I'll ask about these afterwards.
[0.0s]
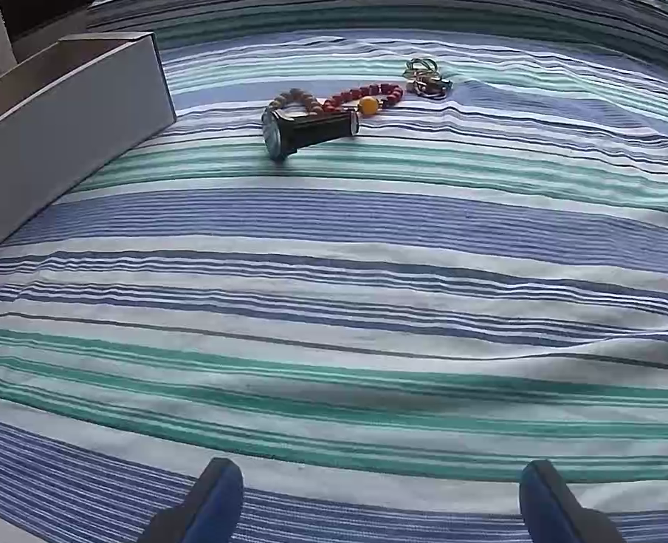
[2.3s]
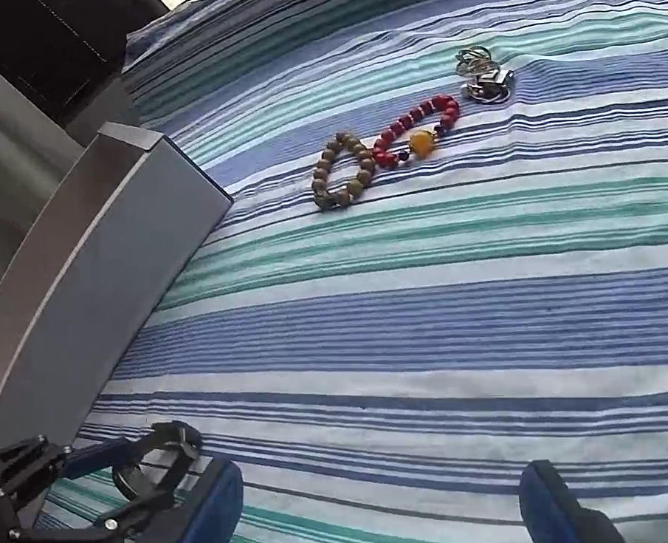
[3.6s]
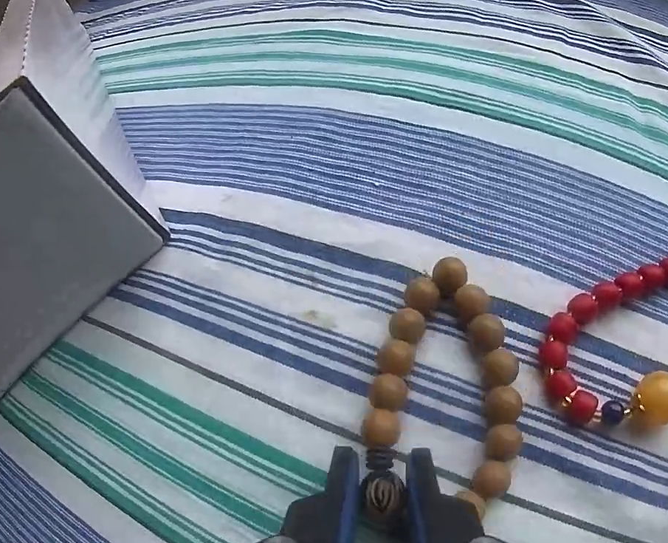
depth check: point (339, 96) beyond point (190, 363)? Yes.
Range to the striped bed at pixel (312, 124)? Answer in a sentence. In this image, the depth of the striped bed at pixel (312, 124) is roughly 195 millimeters.
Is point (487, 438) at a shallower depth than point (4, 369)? Yes.
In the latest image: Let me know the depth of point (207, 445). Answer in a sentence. The distance between the lens and point (207, 445) is 141 millimeters.
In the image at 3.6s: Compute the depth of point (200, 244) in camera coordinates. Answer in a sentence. The range from the camera to point (200, 244) is 179 millimeters.
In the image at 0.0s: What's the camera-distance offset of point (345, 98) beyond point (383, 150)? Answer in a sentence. The depth of point (345, 98) exceeds that of point (383, 150) by 68 millimeters.
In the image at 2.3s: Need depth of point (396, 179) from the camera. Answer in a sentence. Point (396, 179) appears at a camera distance of 324 millimeters.
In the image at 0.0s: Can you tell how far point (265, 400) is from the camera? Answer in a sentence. Looking through the camera, point (265, 400) is about 200 millimeters away.
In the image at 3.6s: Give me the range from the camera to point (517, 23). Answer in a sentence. The distance from the camera to point (517, 23) is 206 millimeters.
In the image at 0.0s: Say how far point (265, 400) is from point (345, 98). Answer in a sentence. The Euclidean distance from point (265, 400) to point (345, 98) measures 308 millimeters.
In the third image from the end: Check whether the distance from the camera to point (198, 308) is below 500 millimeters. Yes.
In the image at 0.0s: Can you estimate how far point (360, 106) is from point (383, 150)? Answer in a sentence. The actual distance between point (383, 150) and point (360, 106) is close to 66 millimeters.
